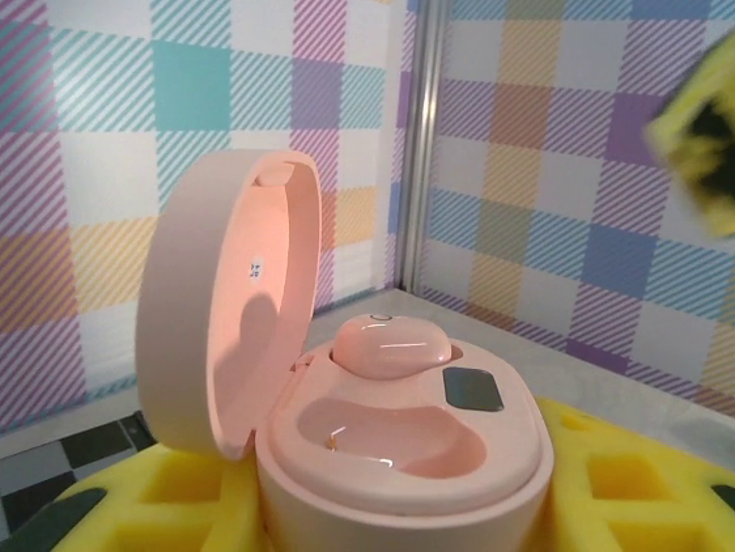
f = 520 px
(1) What is the true length of the pink earbud, not its size in pixels? Answer in a sentence.
Solution: The longest visible dimension of the pink earbud is 2.0 cm.
(2) What's the spatial distance between the lid @ 242,323 and the pink earbud @ 376,345? Answer in a sentence.
Solution: distance from the lid @ 242,323 to the pink earbud @ 376,345 is roughly 2.2 cm
(3) closer one? the charging case / the pink earbud
Answer in a sentence.
Solution: Of the charging case and the pink earbud, the shallower in depth is the charging case.
